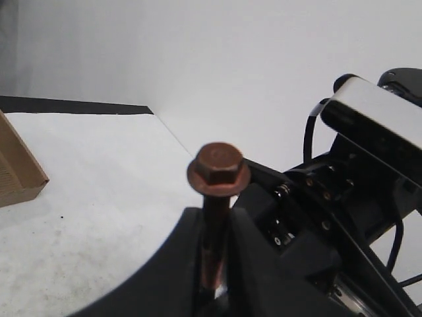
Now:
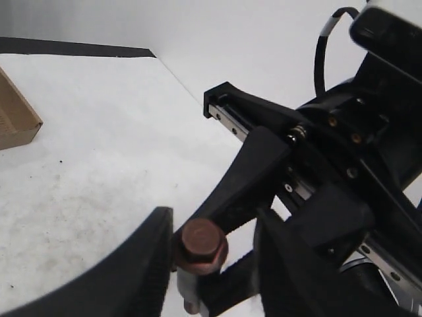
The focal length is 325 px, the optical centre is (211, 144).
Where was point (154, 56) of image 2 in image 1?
[152, 113]
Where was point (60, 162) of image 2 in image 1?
[62, 217]
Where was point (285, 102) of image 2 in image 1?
[274, 160]
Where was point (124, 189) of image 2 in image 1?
[121, 245]
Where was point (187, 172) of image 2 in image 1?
hidden
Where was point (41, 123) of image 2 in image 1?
[47, 180]
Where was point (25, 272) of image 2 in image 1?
out of view
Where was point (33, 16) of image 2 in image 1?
[38, 72]
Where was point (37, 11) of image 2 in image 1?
[43, 68]
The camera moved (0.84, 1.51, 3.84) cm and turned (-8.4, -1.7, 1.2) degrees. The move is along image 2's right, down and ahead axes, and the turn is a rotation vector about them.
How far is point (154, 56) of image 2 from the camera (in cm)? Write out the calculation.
Match in image 1: (152, 113)
Lens distortion: small
With the camera's turn undone = (152, 113) rotated by (8.4, 1.7, -1.2) degrees = (159, 65)
Shift in y = 65 - 56 = 9 px, too small to triangulate
Depth by eye: about 90.7 cm
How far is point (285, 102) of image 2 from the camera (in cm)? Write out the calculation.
Match in image 1: (274, 160)
Lens distortion: small
With the camera's turn undone = (274, 160) rotated by (8.4, 1.7, -1.2) degrees = (284, 111)
Shift in y = 111 - 102 = 9 px, too small to triangulate
Depth by eye: about 74.9 cm
